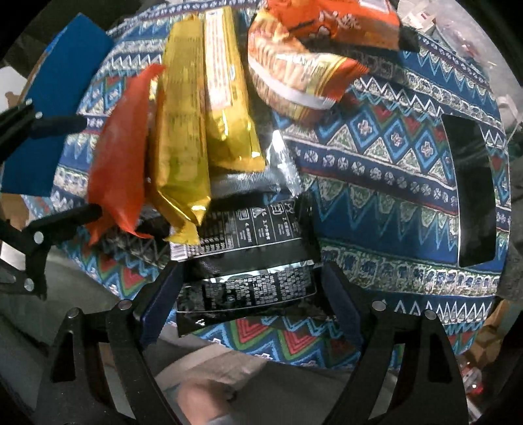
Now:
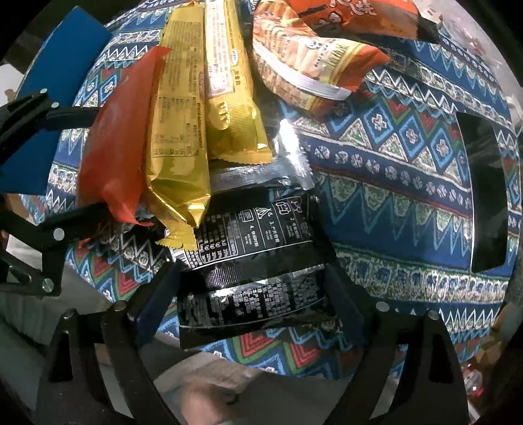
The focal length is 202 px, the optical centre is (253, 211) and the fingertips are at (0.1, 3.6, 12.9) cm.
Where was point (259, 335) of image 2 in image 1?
[255, 323]
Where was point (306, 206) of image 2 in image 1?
[299, 208]
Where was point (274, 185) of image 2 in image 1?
[266, 190]
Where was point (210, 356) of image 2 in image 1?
[210, 352]
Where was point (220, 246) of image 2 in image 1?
[218, 240]
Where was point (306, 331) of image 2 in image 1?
[298, 319]
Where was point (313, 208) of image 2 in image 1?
[305, 209]
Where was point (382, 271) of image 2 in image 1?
[369, 264]
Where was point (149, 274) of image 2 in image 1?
[154, 268]
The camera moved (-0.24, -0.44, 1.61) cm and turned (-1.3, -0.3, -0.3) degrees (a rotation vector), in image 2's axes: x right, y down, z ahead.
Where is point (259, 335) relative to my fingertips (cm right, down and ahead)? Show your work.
Same point in image 1: (255, 323)
Lens distortion: too large to triangulate
Depth ≈ 11.1 cm
Right of the camera ≈ 0.4 cm
Down from the camera ≈ 8.0 cm
Offset = (right, down, depth) - fingertips = (0.4, 8.0, 11.1) - (0.1, 3.6, 12.9) = (0.3, 4.4, -1.8) cm
Between the fingers? no
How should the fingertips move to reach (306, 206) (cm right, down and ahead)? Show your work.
Same point in image 1: (299, 208)
Lens distortion: small
Corrected for the turn = (299, 208) rotated by (1.3, 0.3, 0.3) degrees = (300, 204)
Parallax in x = 300 - 306 = -6 px, too small to triangulate
Depth ≈ 11.5 cm
Right of the camera = (x - centre x) × depth / focal length = (306 - 253) × 11.5 / 202 = 3.0 cm
Down from the camera = (y - centre y) × depth / focal length = (206 - 211) × 11.5 / 202 = -0.3 cm
Offset = (right, down, depth) - fingertips = (3.0, -0.3, 11.5) - (0.1, 3.6, 12.9) = (2.9, -3.9, -1.4) cm
Between the fingers? no
